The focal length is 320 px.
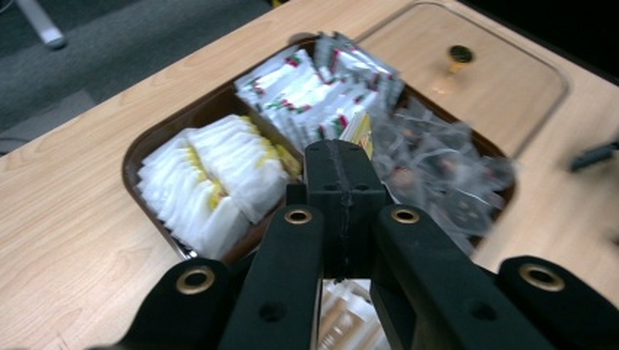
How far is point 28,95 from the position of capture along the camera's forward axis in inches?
46.42

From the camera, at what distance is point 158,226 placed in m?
0.242

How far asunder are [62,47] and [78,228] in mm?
1432

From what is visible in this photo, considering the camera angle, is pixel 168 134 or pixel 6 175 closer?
pixel 168 134

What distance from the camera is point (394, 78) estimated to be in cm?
29.6

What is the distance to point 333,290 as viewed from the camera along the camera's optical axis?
8.74 inches

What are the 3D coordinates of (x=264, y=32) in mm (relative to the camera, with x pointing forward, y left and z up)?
(432, 61, 195)

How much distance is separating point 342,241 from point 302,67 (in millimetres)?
265

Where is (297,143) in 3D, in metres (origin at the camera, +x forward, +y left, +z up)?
(0.300, 0.012, 0.030)

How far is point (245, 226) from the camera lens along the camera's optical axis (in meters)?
0.281

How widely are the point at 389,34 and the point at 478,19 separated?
148 millimetres

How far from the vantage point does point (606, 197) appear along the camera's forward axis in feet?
1.090

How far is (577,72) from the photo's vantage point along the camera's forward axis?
1.393 ft

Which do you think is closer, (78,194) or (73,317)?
(73,317)

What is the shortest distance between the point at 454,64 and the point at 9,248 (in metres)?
0.495

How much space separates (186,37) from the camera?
54.34 inches

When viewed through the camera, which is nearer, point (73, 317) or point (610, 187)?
point (73, 317)
